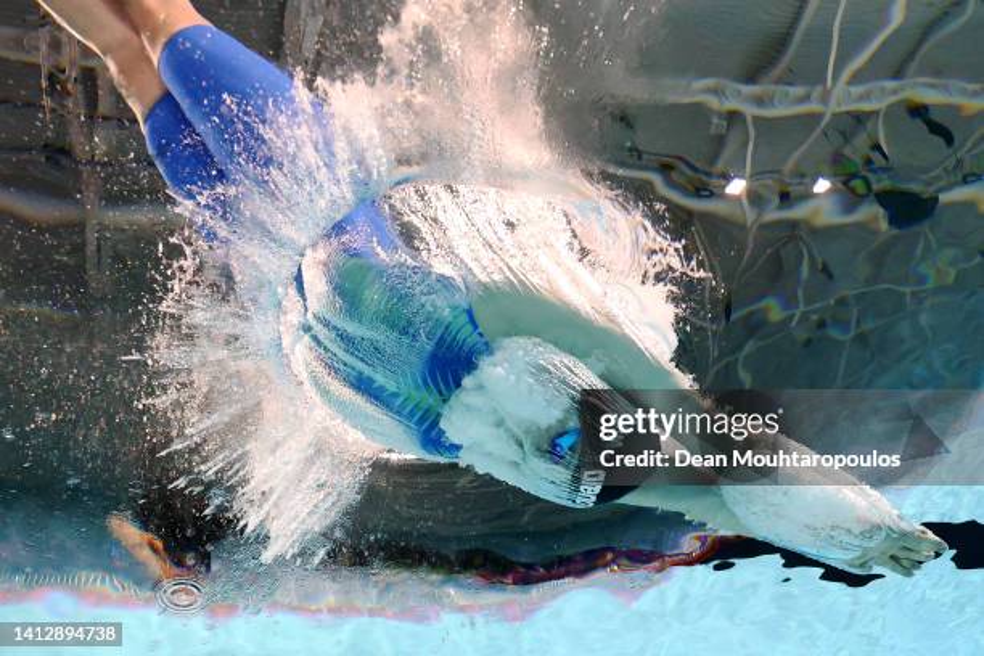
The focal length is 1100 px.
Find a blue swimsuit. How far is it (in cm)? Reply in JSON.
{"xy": [357, 238], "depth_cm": 195.3}
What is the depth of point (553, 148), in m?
2.733
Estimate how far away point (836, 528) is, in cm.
178.9
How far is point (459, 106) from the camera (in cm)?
245.9
